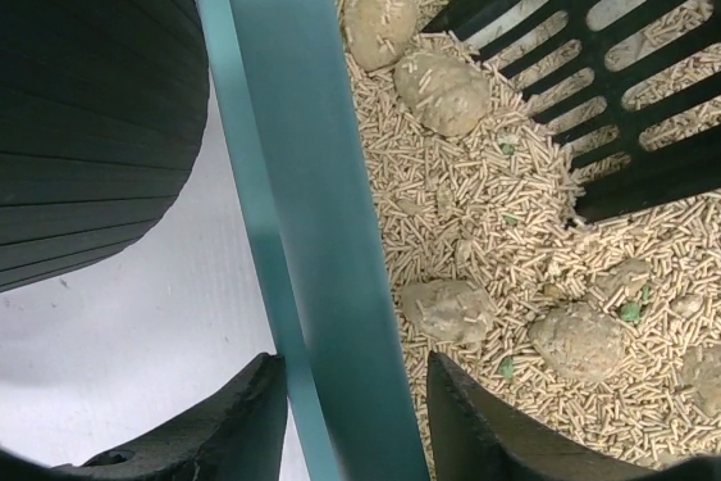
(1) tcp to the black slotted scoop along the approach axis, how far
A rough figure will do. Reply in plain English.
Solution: The axial distance from the jaws to the black slotted scoop is 2 inches.
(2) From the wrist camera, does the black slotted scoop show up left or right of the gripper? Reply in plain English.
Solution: Aligning the TCP with the black slotted scoop requires a shift to the right.
